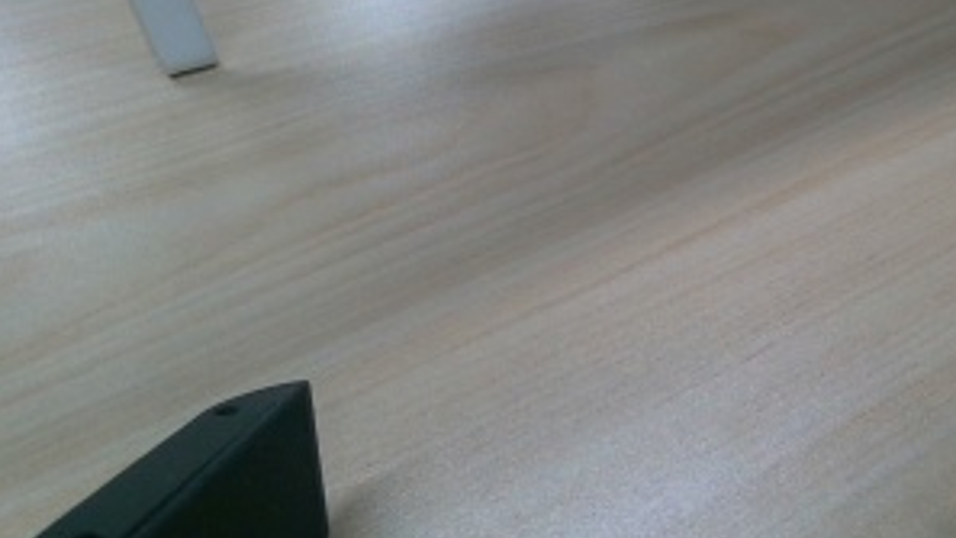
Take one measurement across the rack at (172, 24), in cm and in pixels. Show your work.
True size ≈ 1.7 cm
Edge pixels: (143, 30), (196, 8)
Apparent size = sqrt((196 - 143)^2 + (30 - 8)^2) = 57 px
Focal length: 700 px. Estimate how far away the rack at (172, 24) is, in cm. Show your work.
Distance from the camera = focal length * true size / apparent size = 700 * 1.7 / 57 = 20.9 cm
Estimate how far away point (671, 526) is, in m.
0.127
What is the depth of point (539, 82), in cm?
22.3
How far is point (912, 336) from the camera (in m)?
0.156
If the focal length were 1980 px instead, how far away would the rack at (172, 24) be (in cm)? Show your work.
Distance from the camera = focal length * true size / apparent size = 1980 * 1.7 / 57 = 59.1 cm
